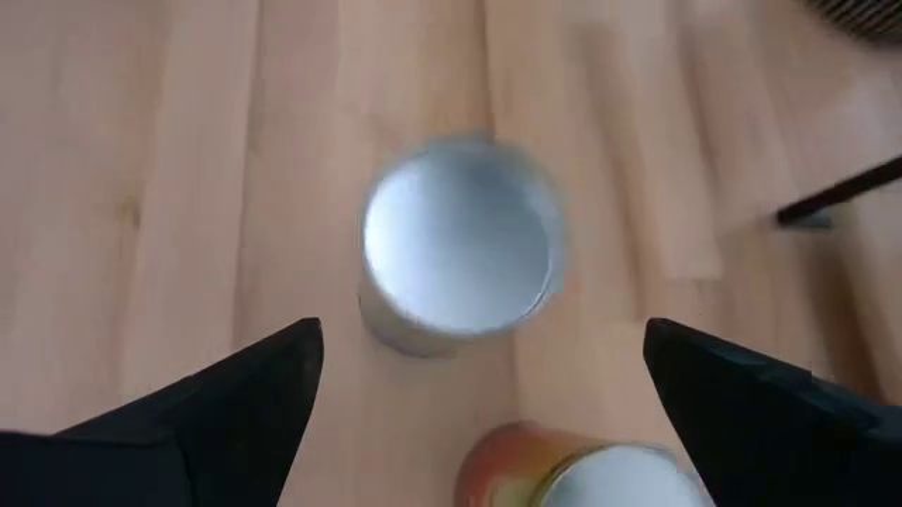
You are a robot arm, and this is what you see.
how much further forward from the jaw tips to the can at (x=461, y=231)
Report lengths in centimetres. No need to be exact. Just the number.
4
